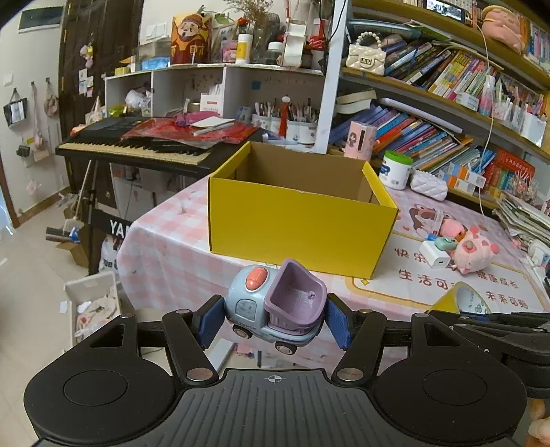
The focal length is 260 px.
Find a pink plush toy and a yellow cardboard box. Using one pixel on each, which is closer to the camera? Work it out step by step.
Pink plush toy: at (474, 252), depth ~ 36.4 cm
Yellow cardboard box: at (277, 204), depth ~ 31.3 cm
Compare the depths: 31.3 < 36.4
Answer: yellow cardboard box
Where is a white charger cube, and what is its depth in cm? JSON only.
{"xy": [438, 258], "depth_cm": 39.1}
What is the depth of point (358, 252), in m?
0.338
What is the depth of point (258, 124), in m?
1.008
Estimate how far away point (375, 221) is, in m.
0.309
